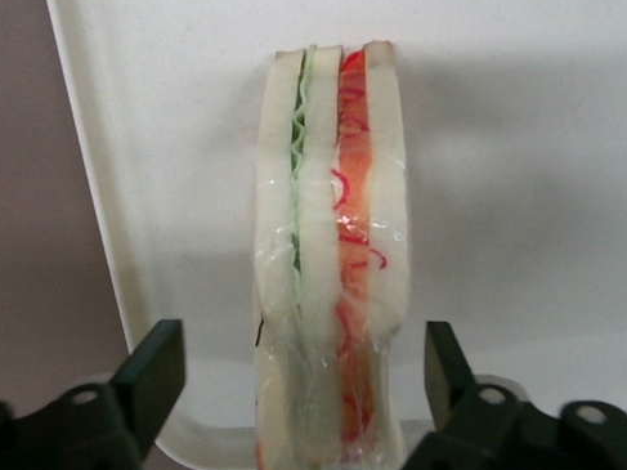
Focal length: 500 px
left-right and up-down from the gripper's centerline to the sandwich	right by 0.8cm / up by 3.5cm
